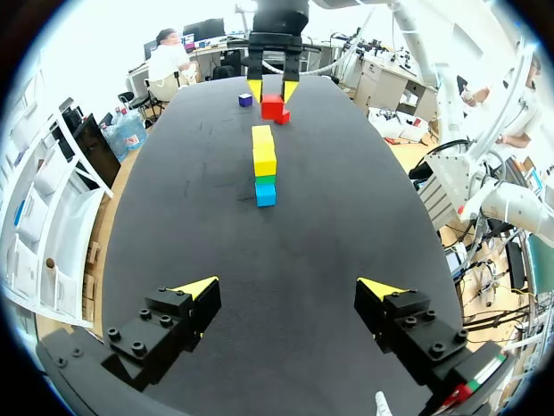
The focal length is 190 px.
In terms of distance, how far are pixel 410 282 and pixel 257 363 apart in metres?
0.28

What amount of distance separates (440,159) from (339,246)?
54.9 cm

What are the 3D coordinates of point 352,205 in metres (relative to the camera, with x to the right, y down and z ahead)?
(0.139, -0.005, 0.326)

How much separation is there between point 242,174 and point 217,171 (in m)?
0.05

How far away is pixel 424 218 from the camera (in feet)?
1.03

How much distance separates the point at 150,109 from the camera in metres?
1.80

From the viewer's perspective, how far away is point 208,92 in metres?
0.59

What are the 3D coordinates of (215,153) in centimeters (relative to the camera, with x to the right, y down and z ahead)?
(-13.7, -12.0, 39.1)

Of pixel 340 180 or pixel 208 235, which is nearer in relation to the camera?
pixel 208 235

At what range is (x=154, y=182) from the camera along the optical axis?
34.7 cm

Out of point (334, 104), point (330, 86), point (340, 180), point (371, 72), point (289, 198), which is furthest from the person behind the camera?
point (371, 72)

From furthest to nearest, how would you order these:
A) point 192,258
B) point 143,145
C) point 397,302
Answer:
point 143,145 → point 192,258 → point 397,302

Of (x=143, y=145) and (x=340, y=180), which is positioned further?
(x=143, y=145)

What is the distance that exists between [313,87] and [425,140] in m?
2.28

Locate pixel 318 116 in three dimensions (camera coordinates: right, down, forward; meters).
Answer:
(0.118, -0.265, 0.489)

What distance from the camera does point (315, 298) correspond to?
240 millimetres

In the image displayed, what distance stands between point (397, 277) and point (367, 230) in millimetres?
100

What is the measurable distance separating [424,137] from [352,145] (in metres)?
2.53

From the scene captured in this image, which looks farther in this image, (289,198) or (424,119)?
(424,119)

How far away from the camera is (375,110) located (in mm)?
1655

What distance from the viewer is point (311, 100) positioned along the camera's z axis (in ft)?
1.79

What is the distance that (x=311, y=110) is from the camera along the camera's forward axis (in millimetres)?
507

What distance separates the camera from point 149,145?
1.378 ft
